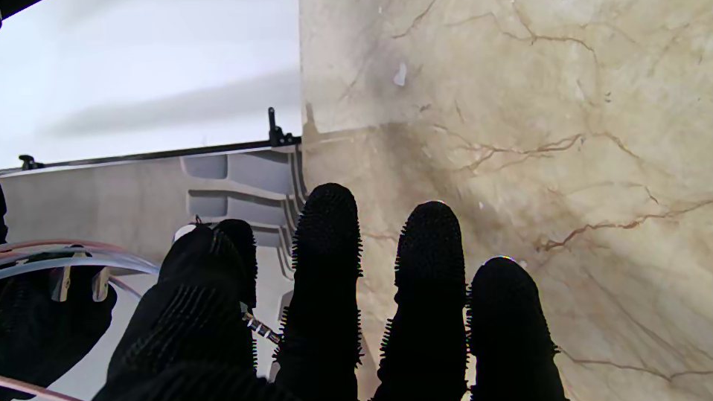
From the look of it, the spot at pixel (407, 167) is 386 millimeters from the camera.
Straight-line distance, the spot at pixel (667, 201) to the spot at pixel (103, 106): 1656 millimeters.
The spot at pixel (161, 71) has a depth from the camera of 1393 millimeters.
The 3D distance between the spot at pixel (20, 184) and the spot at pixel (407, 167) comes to 875 millimeters.
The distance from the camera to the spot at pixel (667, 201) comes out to 168 millimeters.
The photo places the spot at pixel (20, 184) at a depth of 799 millimeters.
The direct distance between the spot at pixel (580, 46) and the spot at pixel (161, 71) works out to 1485 millimeters.
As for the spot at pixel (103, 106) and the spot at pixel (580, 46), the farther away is the spot at pixel (103, 106).
